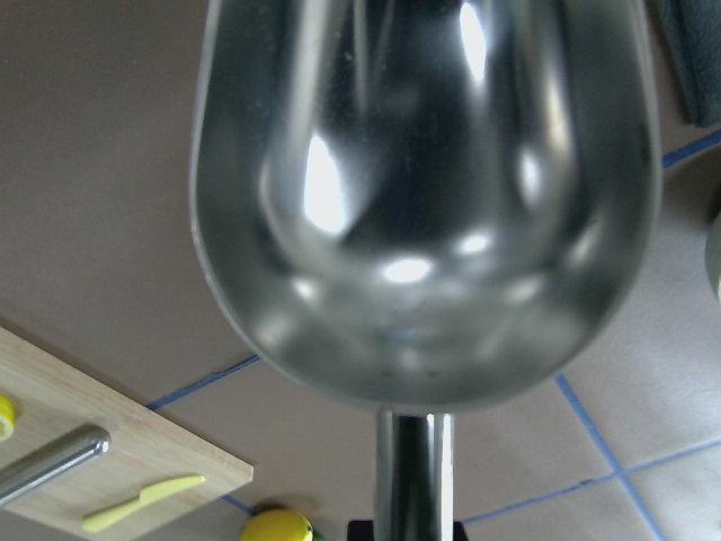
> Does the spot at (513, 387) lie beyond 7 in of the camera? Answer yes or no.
No
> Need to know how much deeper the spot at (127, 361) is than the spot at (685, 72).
Approx. 5.6 in
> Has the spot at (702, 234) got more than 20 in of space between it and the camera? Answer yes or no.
No
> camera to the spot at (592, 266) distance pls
Approx. 5.0 in
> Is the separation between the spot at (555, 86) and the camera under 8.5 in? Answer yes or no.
Yes
